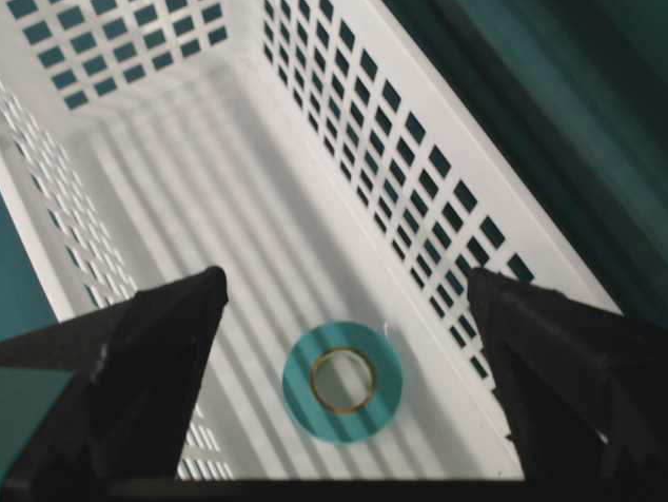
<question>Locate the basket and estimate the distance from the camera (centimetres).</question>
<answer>(x=439, y=198), 25.2 cm</answer>
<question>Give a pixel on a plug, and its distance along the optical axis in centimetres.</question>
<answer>There isn't a plug in this view.</answer>
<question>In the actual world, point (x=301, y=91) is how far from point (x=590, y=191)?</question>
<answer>14.7 cm</answer>
